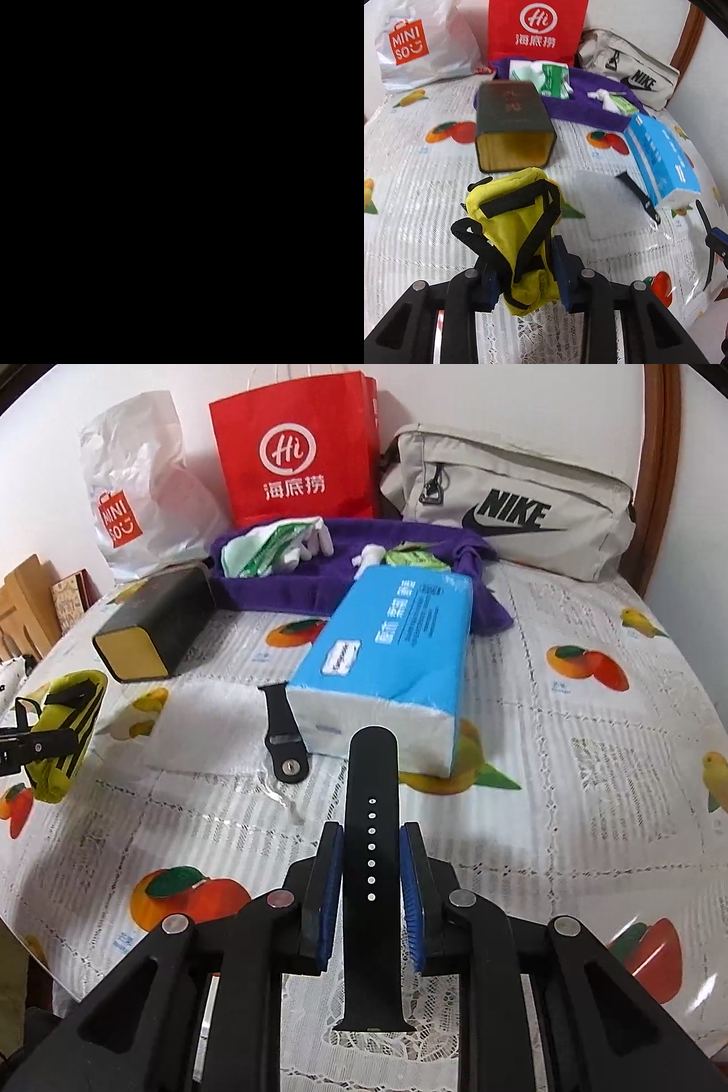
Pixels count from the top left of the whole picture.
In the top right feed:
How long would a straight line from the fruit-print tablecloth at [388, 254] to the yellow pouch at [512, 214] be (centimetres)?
14.8 cm.

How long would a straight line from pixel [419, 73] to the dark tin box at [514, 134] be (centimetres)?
32.1 cm.

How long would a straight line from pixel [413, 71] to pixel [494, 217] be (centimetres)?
38.6 cm.

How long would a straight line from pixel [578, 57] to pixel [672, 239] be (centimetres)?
49.5 cm.

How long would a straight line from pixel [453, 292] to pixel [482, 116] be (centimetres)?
15.6 cm.

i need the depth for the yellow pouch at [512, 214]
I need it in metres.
0.108 m.

